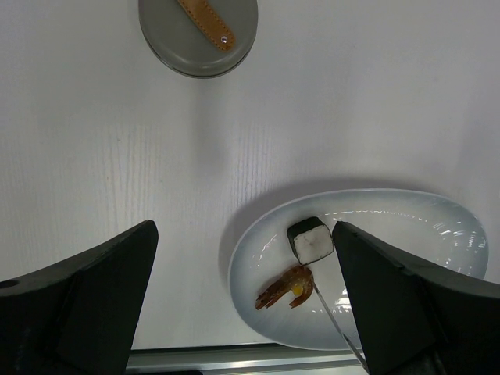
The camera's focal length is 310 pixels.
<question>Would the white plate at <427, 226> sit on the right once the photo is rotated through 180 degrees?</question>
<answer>no</answer>
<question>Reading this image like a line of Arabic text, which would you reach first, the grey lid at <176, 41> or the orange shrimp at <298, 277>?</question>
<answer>the orange shrimp</answer>
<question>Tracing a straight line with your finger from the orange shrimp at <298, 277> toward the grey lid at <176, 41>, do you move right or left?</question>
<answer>left</answer>
